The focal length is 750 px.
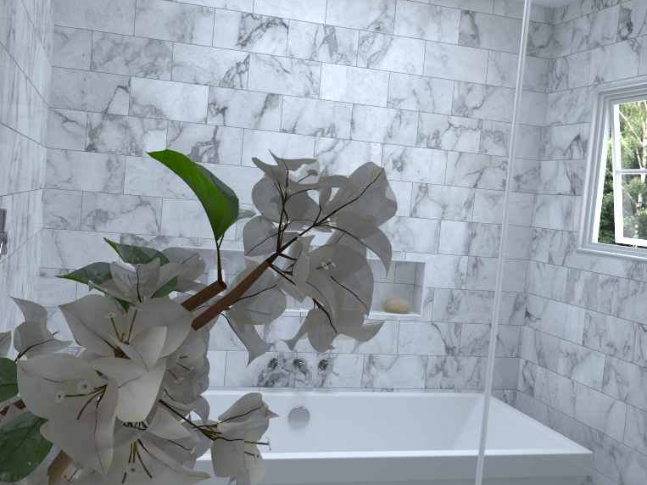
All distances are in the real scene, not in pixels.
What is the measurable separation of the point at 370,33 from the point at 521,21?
1.16m

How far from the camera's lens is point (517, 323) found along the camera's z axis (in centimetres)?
499

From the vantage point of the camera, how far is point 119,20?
568 centimetres

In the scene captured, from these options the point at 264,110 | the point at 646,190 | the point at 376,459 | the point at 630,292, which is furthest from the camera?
the point at 264,110

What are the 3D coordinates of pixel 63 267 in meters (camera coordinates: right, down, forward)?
(-1.79, 0.17, 5.17)

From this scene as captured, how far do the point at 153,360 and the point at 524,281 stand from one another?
500 cm

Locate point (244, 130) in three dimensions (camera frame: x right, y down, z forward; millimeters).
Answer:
(-581, -828, 5546)

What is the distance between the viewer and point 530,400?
4662mm

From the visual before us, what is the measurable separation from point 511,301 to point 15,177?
129 inches

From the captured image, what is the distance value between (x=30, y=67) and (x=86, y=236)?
1183 mm

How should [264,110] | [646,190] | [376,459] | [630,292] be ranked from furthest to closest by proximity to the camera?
1. [264,110]
2. [646,190]
3. [630,292]
4. [376,459]

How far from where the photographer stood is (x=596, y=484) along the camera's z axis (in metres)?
3.98

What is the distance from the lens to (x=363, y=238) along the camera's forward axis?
41 centimetres

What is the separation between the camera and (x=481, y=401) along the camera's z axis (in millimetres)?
4698

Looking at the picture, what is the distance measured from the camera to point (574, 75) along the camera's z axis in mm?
5472

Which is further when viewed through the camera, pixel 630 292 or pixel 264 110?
pixel 264 110

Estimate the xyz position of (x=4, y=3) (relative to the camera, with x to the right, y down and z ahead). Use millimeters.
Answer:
(-1908, -1428, 4502)

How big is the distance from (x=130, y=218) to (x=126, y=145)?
56 cm

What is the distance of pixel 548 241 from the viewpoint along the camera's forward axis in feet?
16.8

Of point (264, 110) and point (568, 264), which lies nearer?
point (568, 264)

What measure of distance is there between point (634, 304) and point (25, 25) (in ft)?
13.5

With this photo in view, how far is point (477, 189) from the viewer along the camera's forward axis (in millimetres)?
5375
